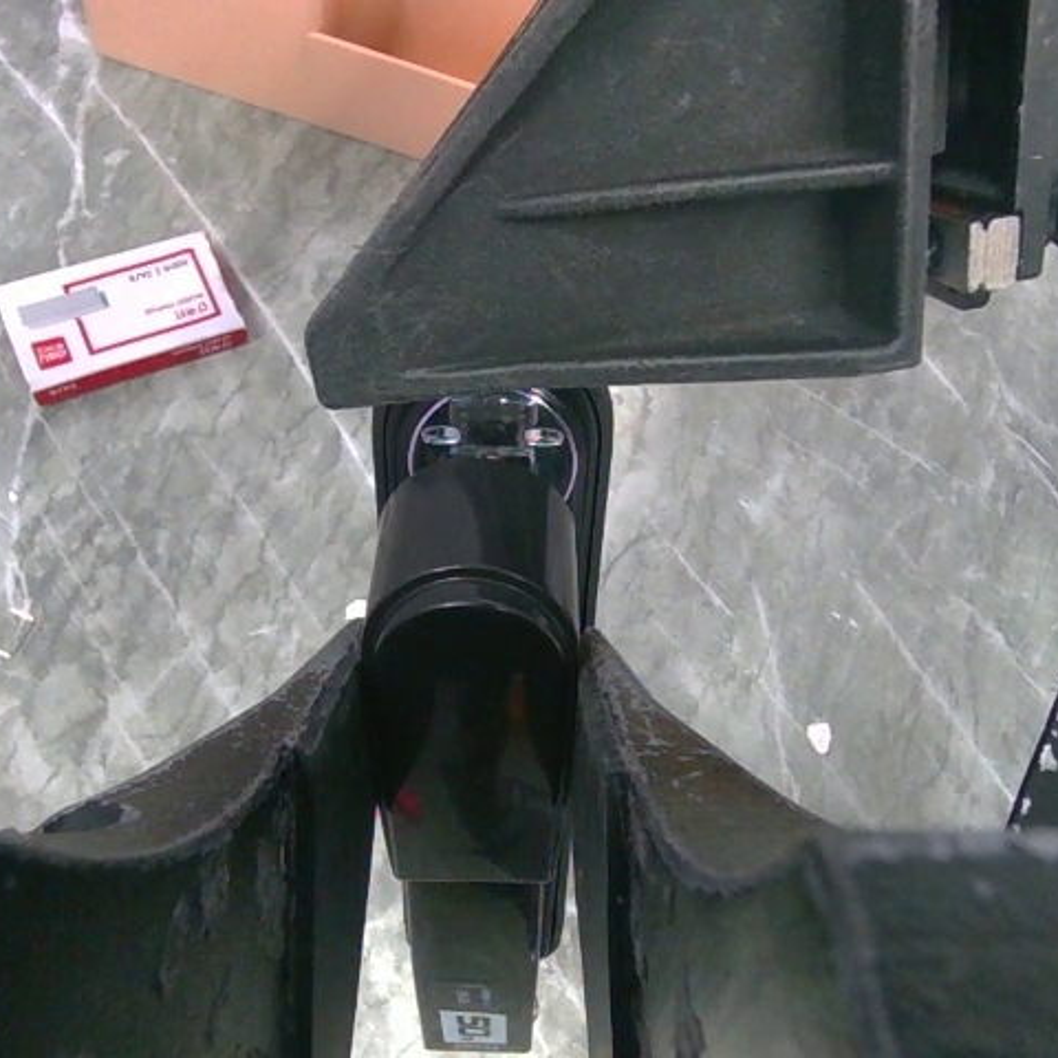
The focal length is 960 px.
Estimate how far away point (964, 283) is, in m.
0.12
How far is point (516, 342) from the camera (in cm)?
12.9
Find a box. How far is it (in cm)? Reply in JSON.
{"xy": [122, 314], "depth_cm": 30.1}
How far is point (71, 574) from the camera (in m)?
0.28
